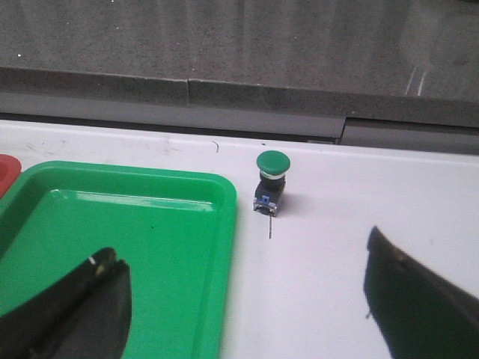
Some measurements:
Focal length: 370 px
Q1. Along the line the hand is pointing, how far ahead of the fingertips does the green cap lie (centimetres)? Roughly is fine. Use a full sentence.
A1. Along the tool axis, the green cap sits beyond the tool tip by 29 cm.

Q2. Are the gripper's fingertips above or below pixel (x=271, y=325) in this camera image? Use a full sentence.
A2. The gripper's fingertips appear above pixel (x=271, y=325) in the camera image.

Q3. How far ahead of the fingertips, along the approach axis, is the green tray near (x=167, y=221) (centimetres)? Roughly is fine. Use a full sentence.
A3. The axial distance from the jaws to the green tray is 29 cm.

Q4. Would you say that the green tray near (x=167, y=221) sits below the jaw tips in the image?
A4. No.

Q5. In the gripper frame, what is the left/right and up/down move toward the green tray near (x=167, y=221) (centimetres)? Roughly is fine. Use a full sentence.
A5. Aligning the claw with the green tray near (x=167, y=221) in the gripper frame takes 9 cm left and 14 cm down.

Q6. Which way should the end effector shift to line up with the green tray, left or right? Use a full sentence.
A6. Aligning the TCP with the green tray requires a shift to the left.

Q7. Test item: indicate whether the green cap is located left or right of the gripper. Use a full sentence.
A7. To center on the green cap, the arm must translate right.

